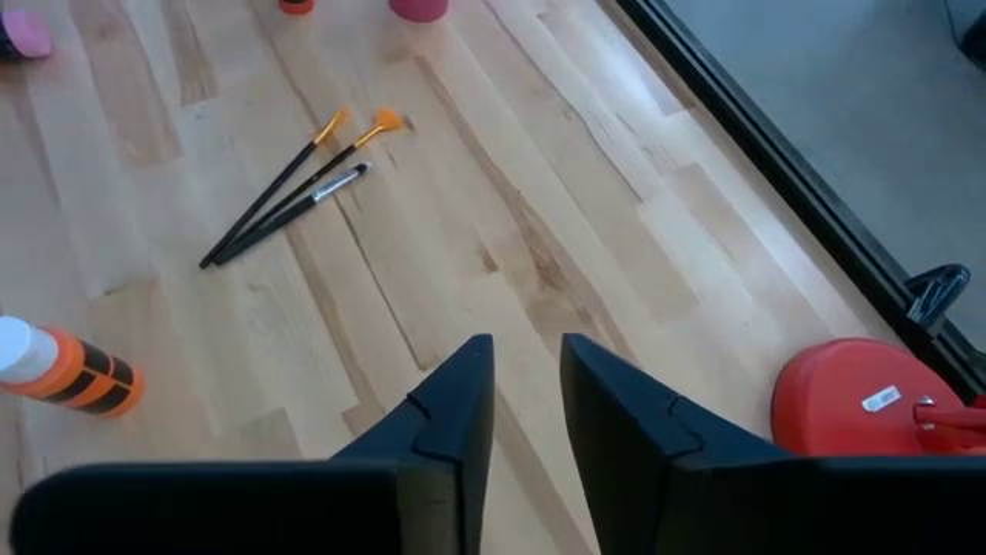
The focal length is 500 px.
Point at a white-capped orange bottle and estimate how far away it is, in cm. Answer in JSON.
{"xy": [62, 370], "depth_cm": 24.5}
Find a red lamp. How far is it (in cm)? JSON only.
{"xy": [863, 404], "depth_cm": 34.8}
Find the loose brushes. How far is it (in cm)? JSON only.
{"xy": [288, 213], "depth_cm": 37.2}
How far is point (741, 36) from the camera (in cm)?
191.4
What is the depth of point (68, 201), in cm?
35.7
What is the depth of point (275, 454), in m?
0.31
